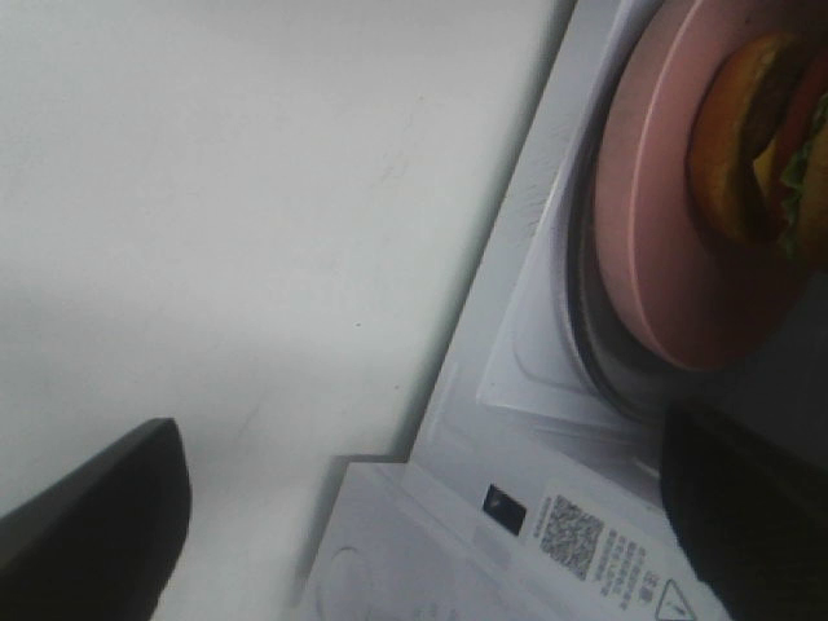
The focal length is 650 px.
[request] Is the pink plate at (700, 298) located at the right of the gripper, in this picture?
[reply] yes
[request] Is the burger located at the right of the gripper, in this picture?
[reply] yes
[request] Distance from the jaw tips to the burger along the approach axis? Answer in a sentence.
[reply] The burger lies ahead of the gripper tips, along the gripper axis, by 19.0 cm.
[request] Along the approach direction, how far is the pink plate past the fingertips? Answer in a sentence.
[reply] The along-axis distance from the fingertips to the pink plate works out to 21.0 cm.
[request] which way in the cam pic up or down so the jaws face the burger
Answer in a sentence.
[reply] In the wrist camera frame, the gripper points at the burger by going up.
